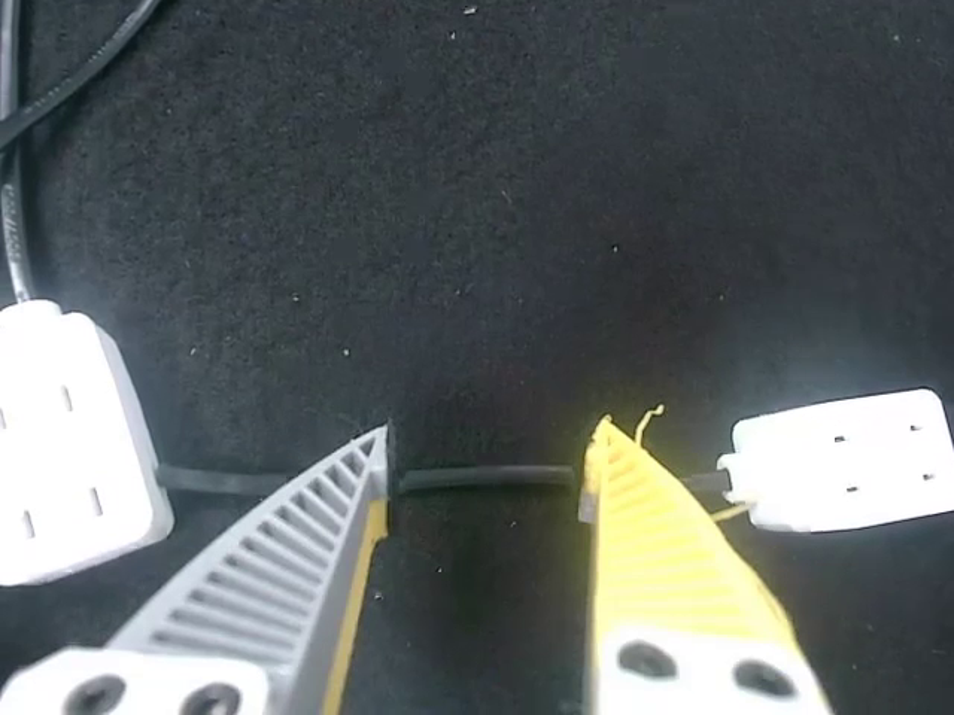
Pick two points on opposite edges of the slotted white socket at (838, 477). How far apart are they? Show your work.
True size ≈ 3.1 cm
Endpoints: (825, 403), (848, 529)
Apparent size = √((848 - 825)² + (529 - 403)²) = 128 px
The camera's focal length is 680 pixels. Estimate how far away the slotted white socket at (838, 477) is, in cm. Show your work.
Distance from the camera = focal length × true size / apparent size = 680 × 3.1 / 128 = 16.5 cm
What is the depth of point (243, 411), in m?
0.17
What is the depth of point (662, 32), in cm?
22.4
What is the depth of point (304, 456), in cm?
16.5
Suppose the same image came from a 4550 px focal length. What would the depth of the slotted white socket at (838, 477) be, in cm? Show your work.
Distance from the camera = focal length × true size / apparent size = 4550 × 3.1 / 128 = 110.2 cm
